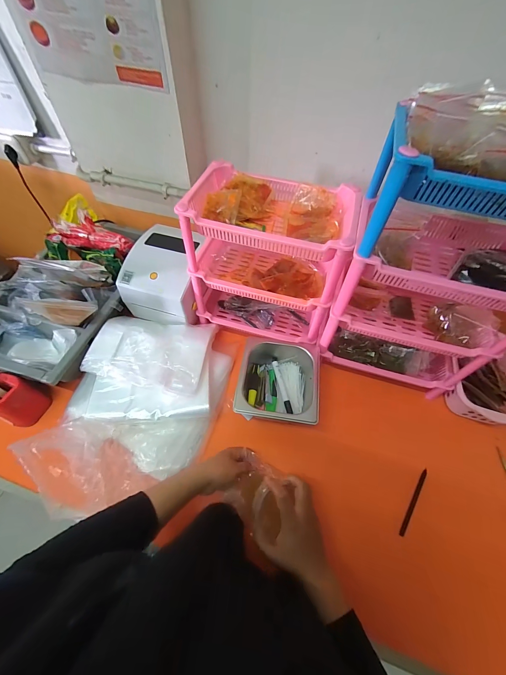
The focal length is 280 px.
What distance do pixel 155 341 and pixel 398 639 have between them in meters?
0.863

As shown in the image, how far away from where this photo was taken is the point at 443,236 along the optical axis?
0.610 metres

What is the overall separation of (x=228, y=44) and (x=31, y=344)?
29.92 inches

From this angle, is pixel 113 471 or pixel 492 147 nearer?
pixel 492 147

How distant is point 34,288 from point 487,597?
3.886 feet

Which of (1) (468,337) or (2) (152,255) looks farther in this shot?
(2) (152,255)

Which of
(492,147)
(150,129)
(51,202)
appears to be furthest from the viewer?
(51,202)

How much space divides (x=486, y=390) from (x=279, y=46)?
810mm

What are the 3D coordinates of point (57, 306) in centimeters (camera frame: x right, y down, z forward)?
(-39.9, -6.4, 56.5)

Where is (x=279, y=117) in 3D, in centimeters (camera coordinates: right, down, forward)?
(5.9, -49.5, 62.3)

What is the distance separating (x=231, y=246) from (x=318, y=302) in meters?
0.291

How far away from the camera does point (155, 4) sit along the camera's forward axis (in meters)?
0.447

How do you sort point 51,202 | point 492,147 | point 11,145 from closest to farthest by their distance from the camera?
point 492,147, point 11,145, point 51,202

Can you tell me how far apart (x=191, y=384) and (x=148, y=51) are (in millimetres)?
615

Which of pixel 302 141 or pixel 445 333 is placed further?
pixel 302 141

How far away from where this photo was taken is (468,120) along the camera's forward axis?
13.52 inches

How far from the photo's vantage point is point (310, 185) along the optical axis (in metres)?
0.550

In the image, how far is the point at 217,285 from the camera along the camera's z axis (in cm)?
58.6

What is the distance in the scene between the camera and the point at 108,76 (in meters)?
0.546

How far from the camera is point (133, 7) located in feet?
1.490

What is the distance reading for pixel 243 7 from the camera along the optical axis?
0.507 meters

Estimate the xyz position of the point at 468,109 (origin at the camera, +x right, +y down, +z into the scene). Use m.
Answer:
(0.268, -0.283, 0.345)

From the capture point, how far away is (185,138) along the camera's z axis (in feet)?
1.989
